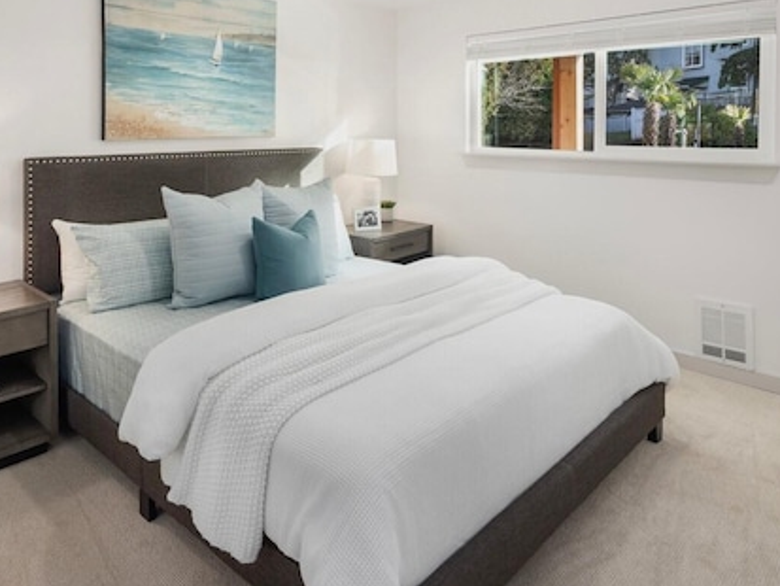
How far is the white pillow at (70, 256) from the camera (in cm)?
304.9
